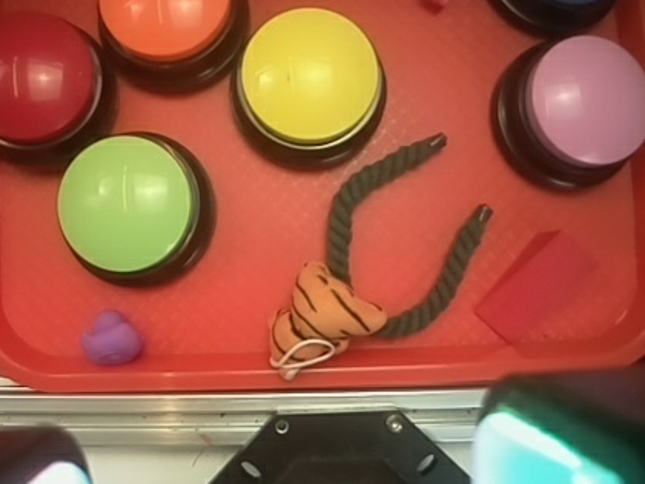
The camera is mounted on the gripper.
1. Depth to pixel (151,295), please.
28.9cm
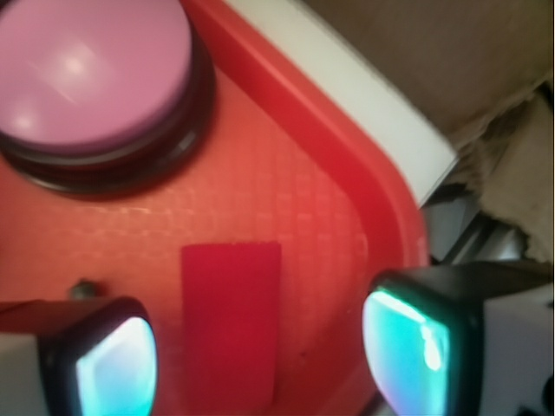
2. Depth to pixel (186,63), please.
8.7cm
